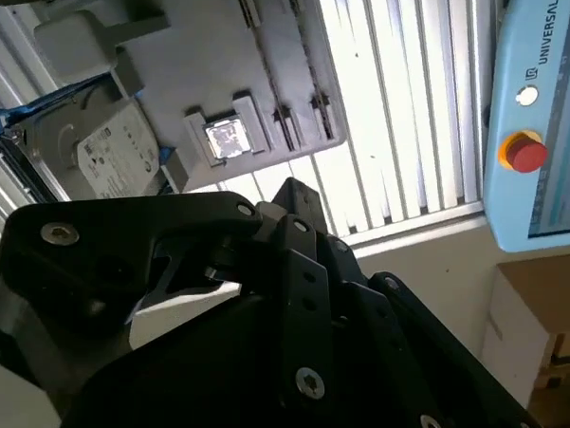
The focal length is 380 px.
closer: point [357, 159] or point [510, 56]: Point [510, 56]
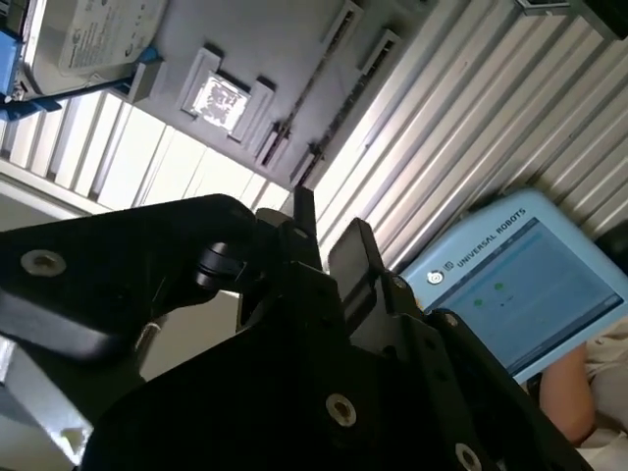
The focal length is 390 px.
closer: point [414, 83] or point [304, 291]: Point [304, 291]
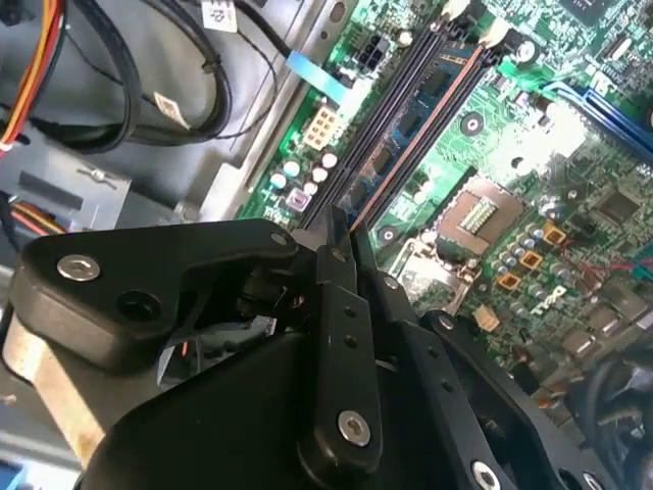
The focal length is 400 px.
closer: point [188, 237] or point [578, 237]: Point [188, 237]
